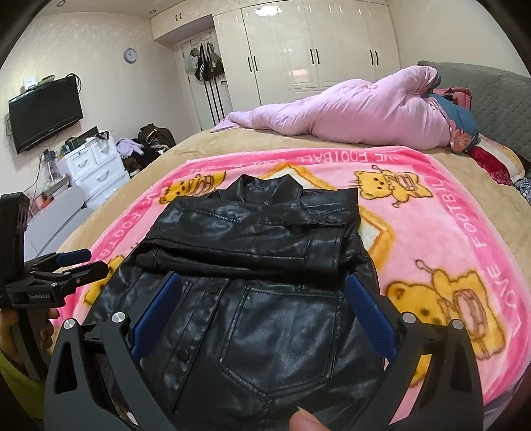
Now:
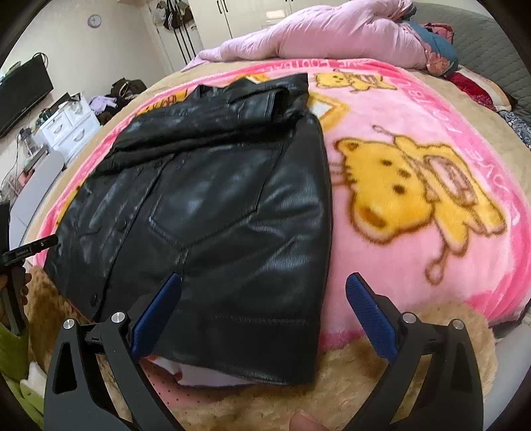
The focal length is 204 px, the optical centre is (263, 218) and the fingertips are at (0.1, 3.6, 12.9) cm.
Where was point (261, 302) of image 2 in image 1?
out of view
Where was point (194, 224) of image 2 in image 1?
[271, 378]
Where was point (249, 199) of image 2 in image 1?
[323, 365]
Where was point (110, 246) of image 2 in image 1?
[173, 374]
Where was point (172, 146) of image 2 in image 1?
[226, 269]
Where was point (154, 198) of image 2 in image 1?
[217, 334]
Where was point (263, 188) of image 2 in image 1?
[335, 356]
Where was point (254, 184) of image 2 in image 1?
[324, 345]
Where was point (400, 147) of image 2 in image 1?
[436, 288]
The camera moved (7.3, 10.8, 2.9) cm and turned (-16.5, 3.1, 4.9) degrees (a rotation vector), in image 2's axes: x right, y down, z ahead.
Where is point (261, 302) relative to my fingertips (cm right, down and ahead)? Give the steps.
In image 1: out of view, so can't triangulate
Estimated depth ≈ 12.0 cm
Right of the camera ≈ -0.1 cm
Down from the camera ≈ 5.3 cm
Offset = (right, down, depth) - fingertips = (-0.1, 5.3, 12.0) - (0.1, 3.6, 12.9) = (-0.2, 1.7, -0.9) cm
Between the fingers? maybe
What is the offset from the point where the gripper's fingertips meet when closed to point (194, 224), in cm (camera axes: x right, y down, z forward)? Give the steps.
In image 1: (271, 378)
Lens distortion: too large to triangulate
Estimated depth ≈ 17.3 cm
Right of the camera ≈ -6.1 cm
Down from the camera ≈ 0.6 cm
Offset = (right, down, depth) - fingertips = (-6.1, 0.6, 17.3) - (0.1, 3.6, 12.9) = (-6.2, -3.0, 4.4) cm
Between the fingers? no
